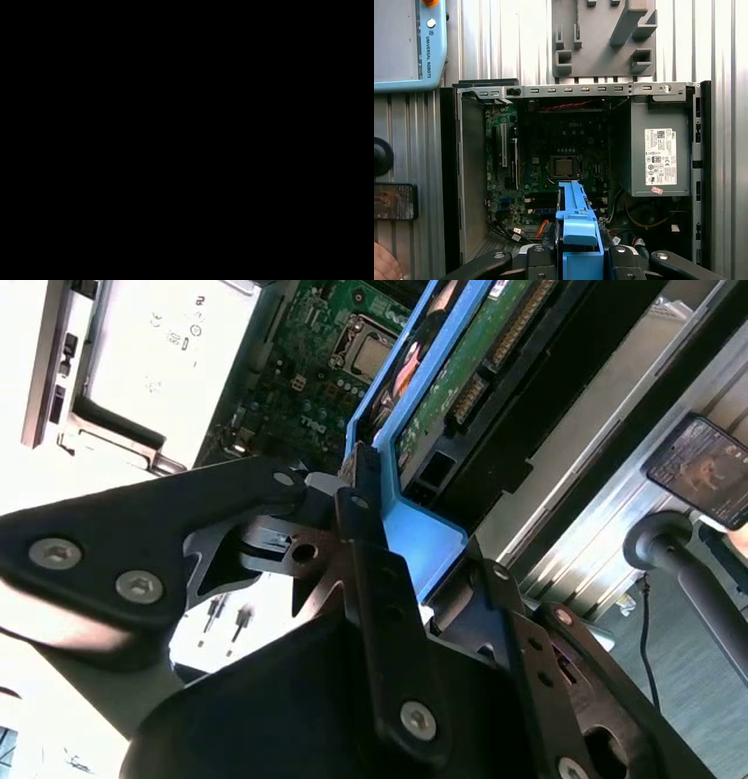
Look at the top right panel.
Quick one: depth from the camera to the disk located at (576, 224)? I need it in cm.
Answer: 13.0 centimetres
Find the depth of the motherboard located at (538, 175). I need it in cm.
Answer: 46.3 centimetres
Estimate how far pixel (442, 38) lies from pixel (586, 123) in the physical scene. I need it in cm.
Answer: 32.1 centimetres
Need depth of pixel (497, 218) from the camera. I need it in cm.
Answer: 45.2 centimetres
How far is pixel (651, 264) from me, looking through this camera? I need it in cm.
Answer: 10.7 centimetres
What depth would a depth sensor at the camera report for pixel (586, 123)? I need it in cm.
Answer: 45.8 centimetres
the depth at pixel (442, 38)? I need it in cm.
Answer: 43.9 centimetres
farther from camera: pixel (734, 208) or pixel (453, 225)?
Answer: pixel (734, 208)
